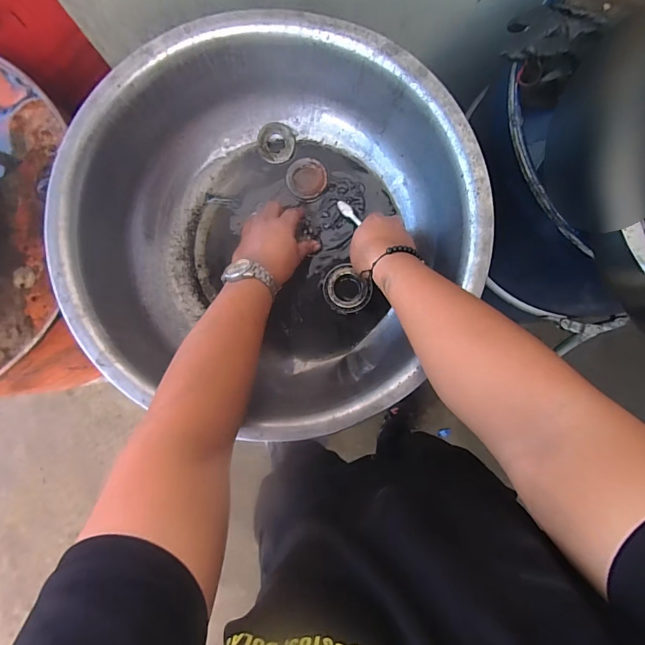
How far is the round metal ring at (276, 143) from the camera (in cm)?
58.6
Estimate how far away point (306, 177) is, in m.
0.58
